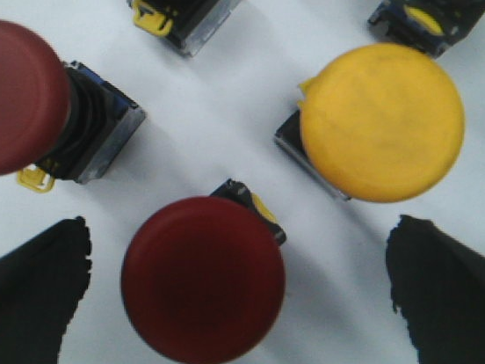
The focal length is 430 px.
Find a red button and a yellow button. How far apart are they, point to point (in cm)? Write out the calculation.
Red button: pixel (204, 278), depth ≈ 9.9 cm
Yellow button: pixel (382, 110), depth ≈ 10.1 cm
Offset across the image ≈ 5.6 cm
Depth offset = 10.1 - 9.9 = 0.2 cm
Straight-line distance = sqrt(offset across the image^2 + depth offset^2) = sqrt(5.6^2 + 0.2^2) = 5.6 cm
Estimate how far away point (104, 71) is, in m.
0.180
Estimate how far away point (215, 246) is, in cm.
10.0
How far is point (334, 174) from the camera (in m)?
0.101
